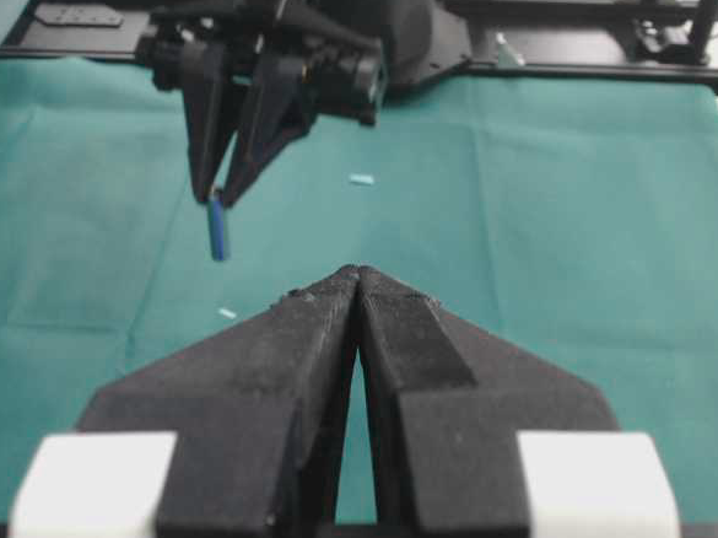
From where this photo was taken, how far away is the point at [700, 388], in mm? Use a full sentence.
The point at [700, 388] lies at roughly 474 millimetres from the camera.

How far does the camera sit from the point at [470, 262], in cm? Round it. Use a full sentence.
Relative to the camera, the point at [470, 262] sits at a depth of 55 centimetres.

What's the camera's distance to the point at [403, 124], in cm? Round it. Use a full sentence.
The camera is separated from the point at [403, 124] by 69 centimetres.

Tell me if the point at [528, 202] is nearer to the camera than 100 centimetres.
yes

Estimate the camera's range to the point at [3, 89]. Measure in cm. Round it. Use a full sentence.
Looking through the camera, the point at [3, 89] is about 70 centimetres away.

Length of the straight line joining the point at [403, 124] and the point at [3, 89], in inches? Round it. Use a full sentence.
The direct distance between the point at [403, 124] and the point at [3, 89] works out to 14 inches.

